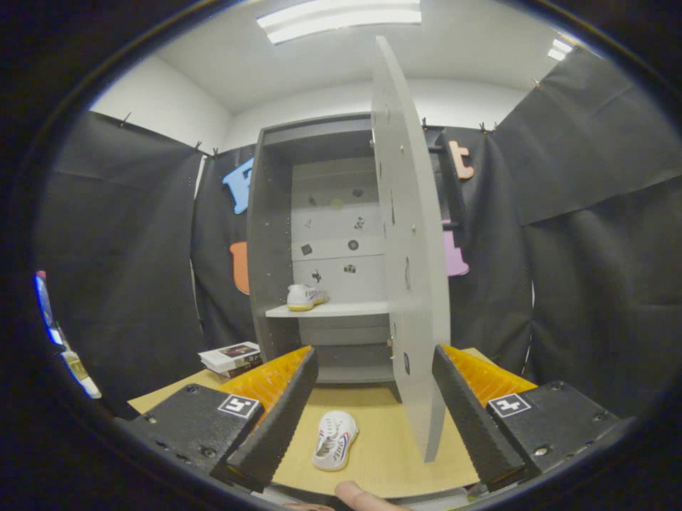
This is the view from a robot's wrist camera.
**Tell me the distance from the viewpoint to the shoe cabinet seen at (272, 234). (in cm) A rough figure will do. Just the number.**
69

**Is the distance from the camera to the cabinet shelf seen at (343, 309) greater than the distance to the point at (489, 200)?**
Nope.

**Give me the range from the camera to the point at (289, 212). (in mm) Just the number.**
815

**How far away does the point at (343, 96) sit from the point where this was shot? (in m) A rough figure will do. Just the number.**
1.44

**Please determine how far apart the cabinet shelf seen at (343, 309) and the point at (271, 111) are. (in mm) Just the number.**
2035

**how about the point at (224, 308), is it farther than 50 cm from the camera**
Yep.

